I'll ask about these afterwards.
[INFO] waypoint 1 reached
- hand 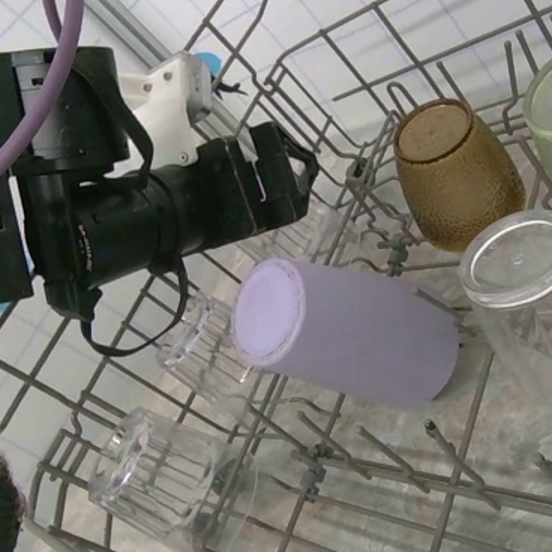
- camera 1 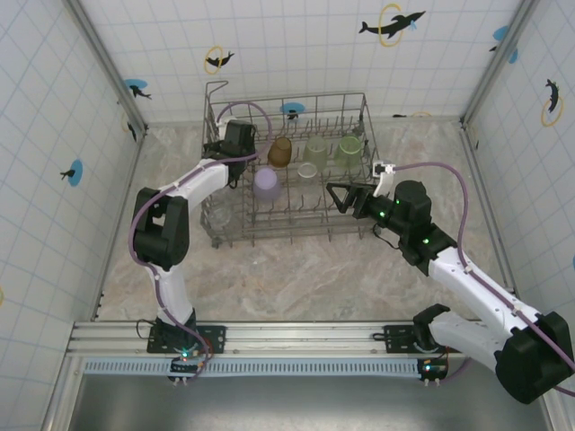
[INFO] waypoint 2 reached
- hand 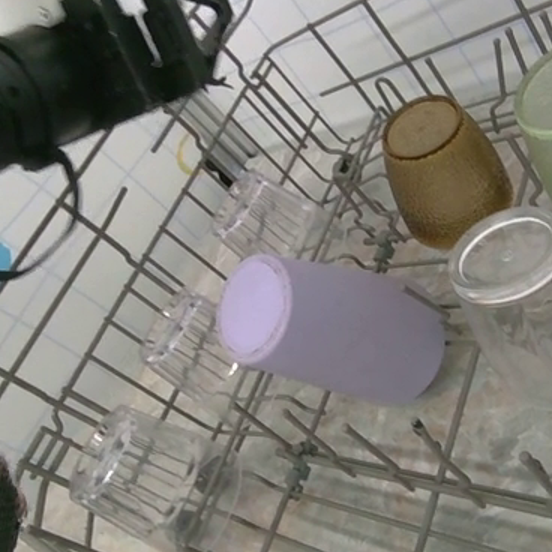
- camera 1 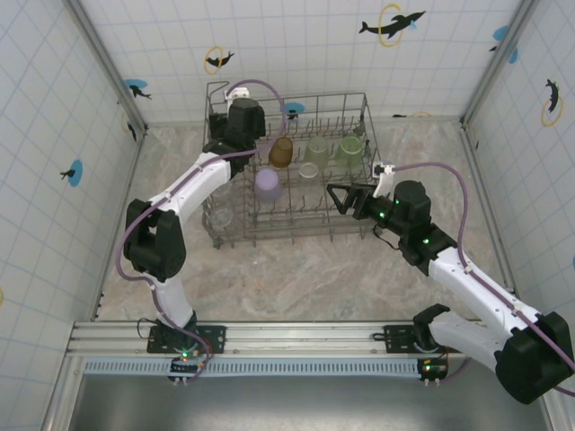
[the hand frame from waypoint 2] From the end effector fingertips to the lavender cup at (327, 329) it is 8.8 inches.
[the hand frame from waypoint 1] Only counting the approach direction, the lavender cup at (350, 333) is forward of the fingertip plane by 8.0 inches.
